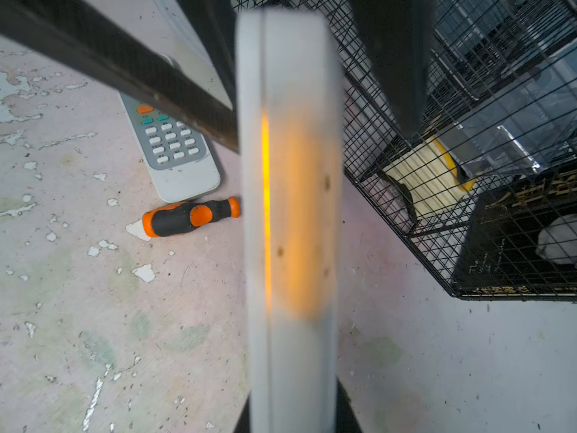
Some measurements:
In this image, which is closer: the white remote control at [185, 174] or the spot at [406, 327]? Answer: The white remote control at [185, 174]
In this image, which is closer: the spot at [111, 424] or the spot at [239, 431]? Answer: The spot at [239, 431]
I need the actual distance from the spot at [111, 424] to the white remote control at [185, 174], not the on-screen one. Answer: About 19.1 cm
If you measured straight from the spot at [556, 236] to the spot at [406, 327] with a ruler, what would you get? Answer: About 16.5 cm
